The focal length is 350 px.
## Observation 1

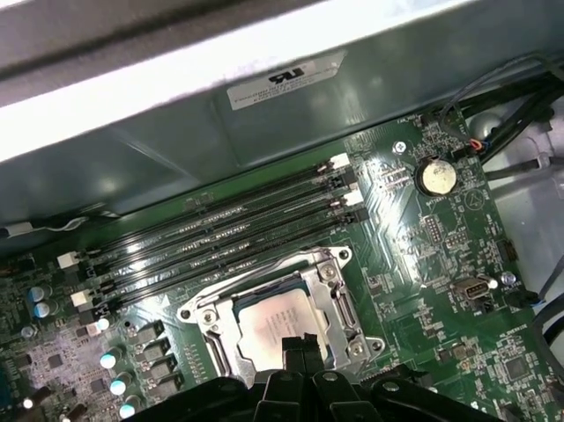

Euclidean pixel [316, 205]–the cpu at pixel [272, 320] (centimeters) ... 7
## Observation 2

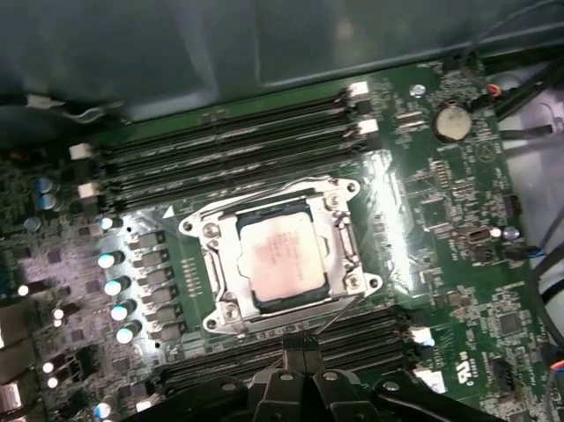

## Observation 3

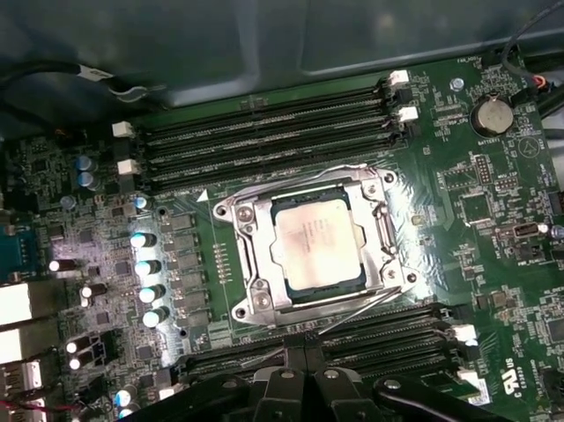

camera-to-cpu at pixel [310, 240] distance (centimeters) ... 18
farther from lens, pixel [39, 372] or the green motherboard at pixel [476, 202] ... green motherboard at pixel [476, 202]
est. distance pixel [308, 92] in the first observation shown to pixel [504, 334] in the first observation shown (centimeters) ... 19
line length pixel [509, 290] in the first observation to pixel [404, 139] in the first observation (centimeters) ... 11
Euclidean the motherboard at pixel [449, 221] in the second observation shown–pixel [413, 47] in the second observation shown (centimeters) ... 10
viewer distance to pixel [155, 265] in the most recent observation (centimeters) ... 19
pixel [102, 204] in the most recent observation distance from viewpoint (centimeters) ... 19
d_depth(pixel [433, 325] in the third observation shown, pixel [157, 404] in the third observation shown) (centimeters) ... 9
